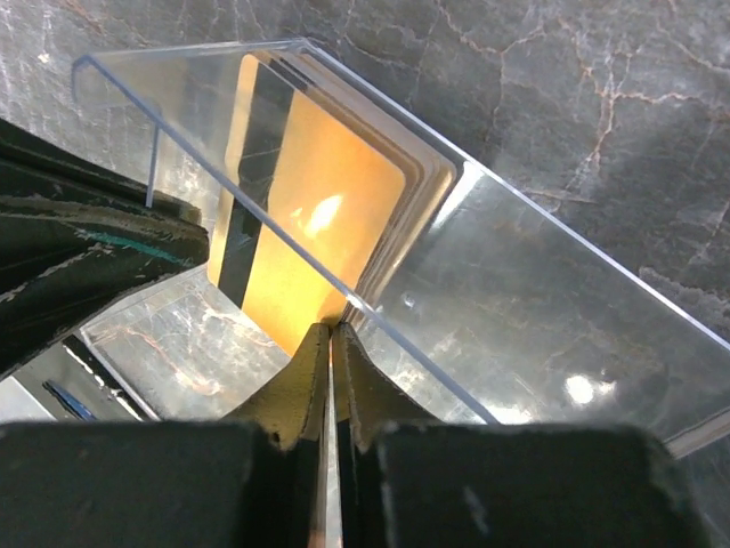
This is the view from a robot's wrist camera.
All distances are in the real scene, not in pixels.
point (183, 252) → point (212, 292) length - 6.8 centimetres
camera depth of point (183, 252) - 14.3 centimetres
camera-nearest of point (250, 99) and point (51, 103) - point (250, 99)
